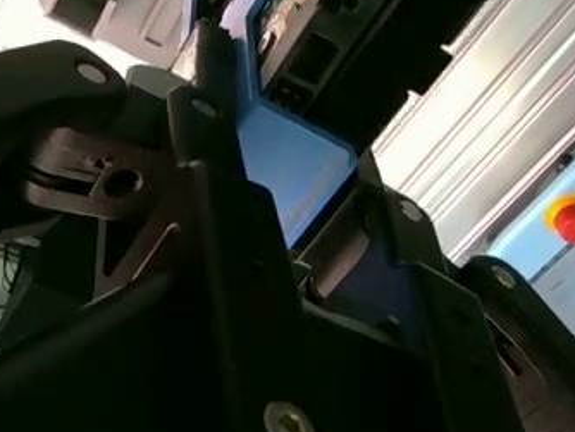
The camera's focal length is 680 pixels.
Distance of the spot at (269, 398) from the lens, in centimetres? 7.3cm
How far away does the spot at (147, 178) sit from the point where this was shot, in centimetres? 11.3cm
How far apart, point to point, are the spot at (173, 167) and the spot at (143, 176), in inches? 0.4in
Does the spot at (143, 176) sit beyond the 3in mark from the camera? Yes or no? yes
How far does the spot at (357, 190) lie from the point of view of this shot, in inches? 5.5in
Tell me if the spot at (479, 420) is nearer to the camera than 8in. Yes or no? yes
